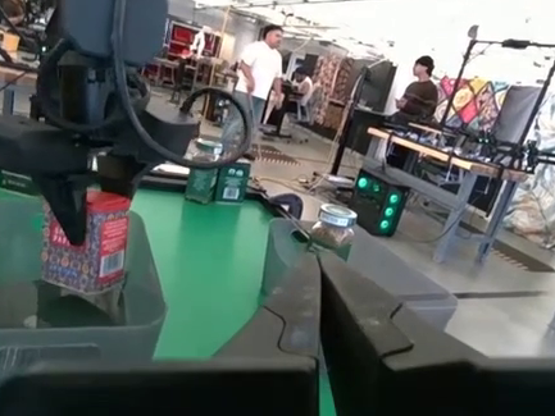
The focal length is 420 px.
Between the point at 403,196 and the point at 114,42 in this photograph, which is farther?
the point at 403,196

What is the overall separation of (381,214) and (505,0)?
271.1 cm

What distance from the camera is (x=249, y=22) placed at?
453.0 centimetres

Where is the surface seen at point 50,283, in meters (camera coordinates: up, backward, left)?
(-0.068, -0.371, 0.206)

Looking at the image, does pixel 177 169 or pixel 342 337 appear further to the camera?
pixel 177 169

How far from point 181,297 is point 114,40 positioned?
0.939 feet

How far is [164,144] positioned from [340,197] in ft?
12.131

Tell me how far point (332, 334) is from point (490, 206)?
13.556ft

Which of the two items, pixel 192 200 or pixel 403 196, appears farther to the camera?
pixel 403 196

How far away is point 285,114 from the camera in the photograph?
188.12 inches

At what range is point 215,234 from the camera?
64.0 cm

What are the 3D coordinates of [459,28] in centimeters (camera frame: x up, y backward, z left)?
(193.0, -445.1, -195.4)

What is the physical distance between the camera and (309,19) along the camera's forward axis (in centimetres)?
485.6

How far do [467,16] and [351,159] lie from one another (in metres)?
1.967

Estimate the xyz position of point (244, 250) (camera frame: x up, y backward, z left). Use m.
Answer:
(-0.062, -0.615, 0.050)

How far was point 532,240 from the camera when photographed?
454.9 centimetres

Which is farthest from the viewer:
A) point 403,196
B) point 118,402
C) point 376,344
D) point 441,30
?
point 441,30

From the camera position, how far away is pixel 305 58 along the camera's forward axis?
4.730 meters

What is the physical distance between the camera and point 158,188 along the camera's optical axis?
0.771 meters

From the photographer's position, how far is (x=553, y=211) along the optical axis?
428.9 cm

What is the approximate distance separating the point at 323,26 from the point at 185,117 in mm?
5041

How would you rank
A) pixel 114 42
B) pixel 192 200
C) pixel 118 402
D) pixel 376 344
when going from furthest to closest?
1. pixel 192 200
2. pixel 114 42
3. pixel 376 344
4. pixel 118 402

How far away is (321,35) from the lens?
4.792 m
